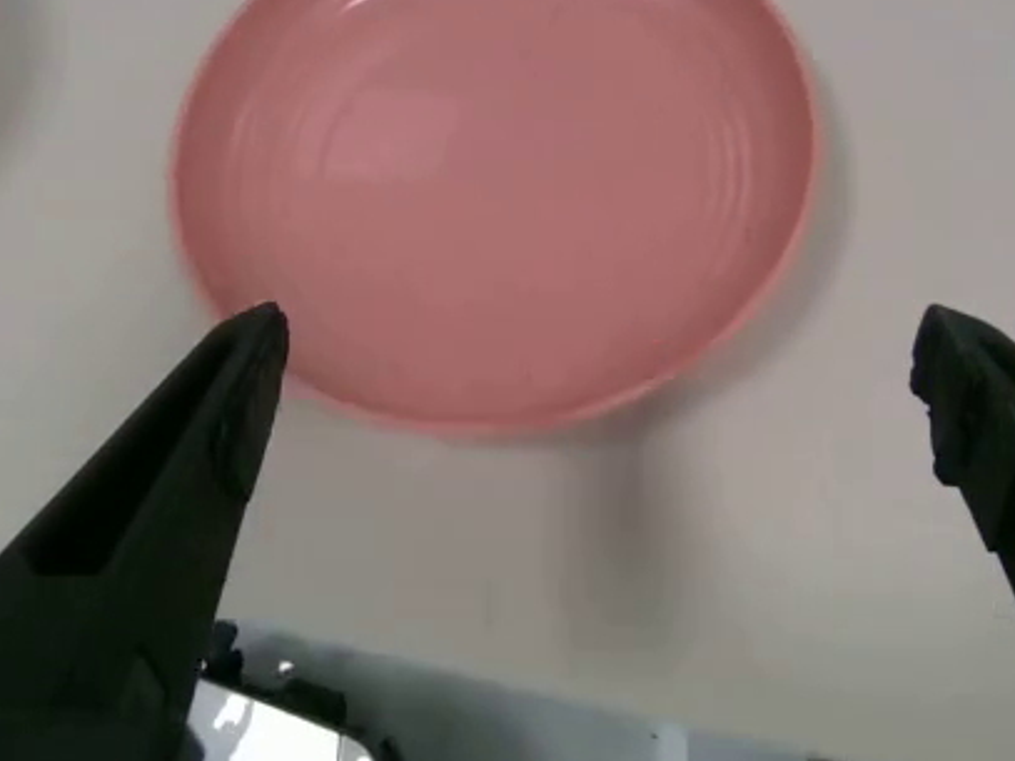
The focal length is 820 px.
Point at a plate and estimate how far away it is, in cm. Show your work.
Location: (492, 150)
Opposite edges: (173, 167), (811, 167)
Size in the image = 811 - 173 = 638 px
Actual size ≈ 16.5 cm
Distance = focal length × actual size / size in the image = 820 × 16.5 / 638 = 21.2 cm
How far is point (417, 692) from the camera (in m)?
0.182
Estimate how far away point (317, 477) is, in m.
0.199
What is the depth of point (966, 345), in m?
0.110
